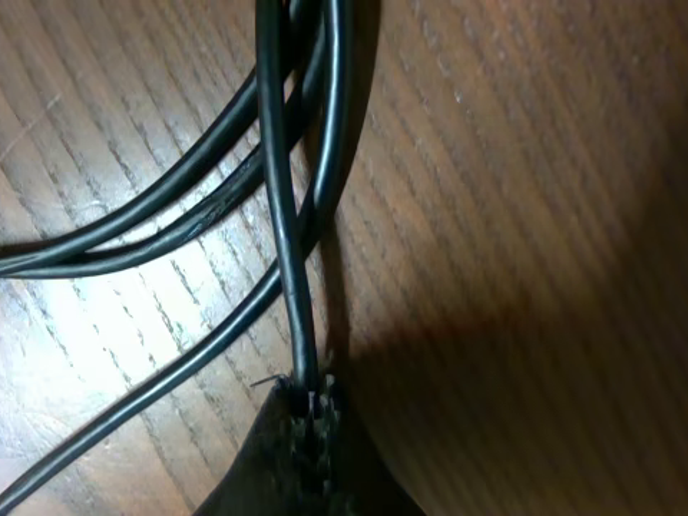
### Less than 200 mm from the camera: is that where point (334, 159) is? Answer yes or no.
Yes

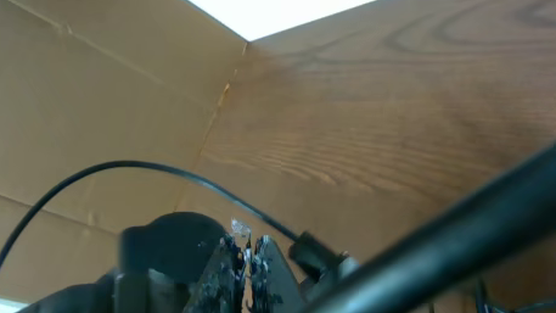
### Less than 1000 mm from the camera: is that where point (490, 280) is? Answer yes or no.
Yes

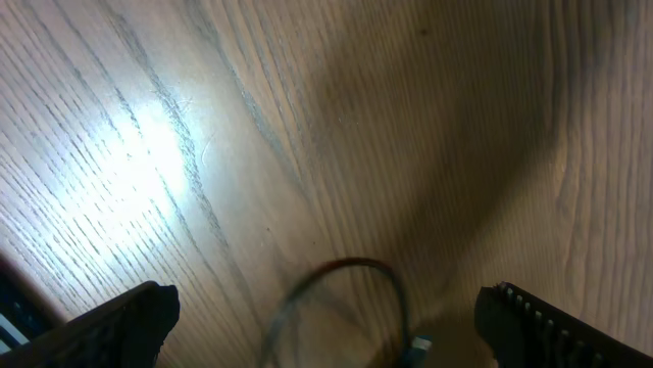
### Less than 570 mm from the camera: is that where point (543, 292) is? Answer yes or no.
Yes

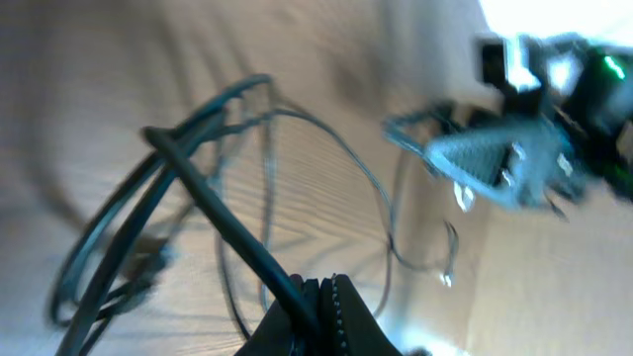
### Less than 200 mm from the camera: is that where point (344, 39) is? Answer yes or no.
No

